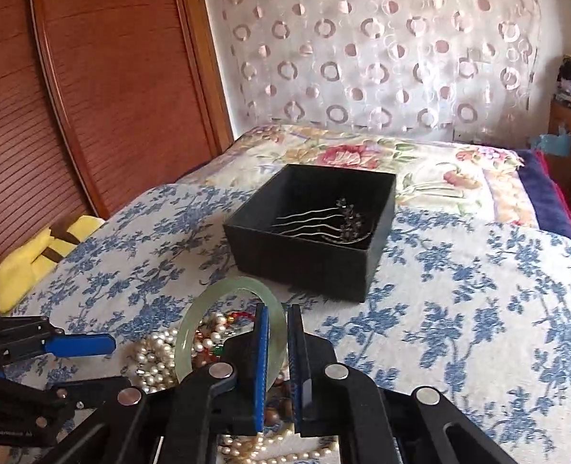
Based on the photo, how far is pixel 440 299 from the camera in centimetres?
21.8

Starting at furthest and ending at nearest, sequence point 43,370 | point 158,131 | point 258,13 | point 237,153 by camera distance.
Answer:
point 258,13, point 237,153, point 158,131, point 43,370

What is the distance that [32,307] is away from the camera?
0.916ft

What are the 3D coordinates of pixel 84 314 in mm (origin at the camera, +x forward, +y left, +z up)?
(263, 224, -91)

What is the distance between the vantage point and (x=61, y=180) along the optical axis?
0.739 meters

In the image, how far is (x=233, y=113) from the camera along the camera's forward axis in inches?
91.07

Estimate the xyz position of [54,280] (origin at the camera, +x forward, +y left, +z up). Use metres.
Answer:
(0.322, 0.332, -0.067)

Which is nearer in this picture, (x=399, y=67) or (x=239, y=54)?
(x=399, y=67)

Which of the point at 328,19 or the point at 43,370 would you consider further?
the point at 328,19

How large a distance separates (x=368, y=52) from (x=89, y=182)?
1.800 meters

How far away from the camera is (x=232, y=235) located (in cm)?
25.4

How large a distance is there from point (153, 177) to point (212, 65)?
1.426 metres

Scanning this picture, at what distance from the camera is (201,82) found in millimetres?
1242

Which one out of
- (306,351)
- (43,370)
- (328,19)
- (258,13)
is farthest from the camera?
(258,13)

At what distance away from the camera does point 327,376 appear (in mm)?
75

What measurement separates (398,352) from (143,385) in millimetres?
196

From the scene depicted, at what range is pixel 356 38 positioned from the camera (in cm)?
161.8

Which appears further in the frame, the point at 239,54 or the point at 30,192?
the point at 239,54

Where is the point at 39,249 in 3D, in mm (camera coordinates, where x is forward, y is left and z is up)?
(522, 589, -37)

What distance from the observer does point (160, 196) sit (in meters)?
0.472

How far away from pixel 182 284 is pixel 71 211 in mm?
804

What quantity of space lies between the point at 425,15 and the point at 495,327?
1993 mm

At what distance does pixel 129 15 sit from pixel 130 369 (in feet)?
3.986
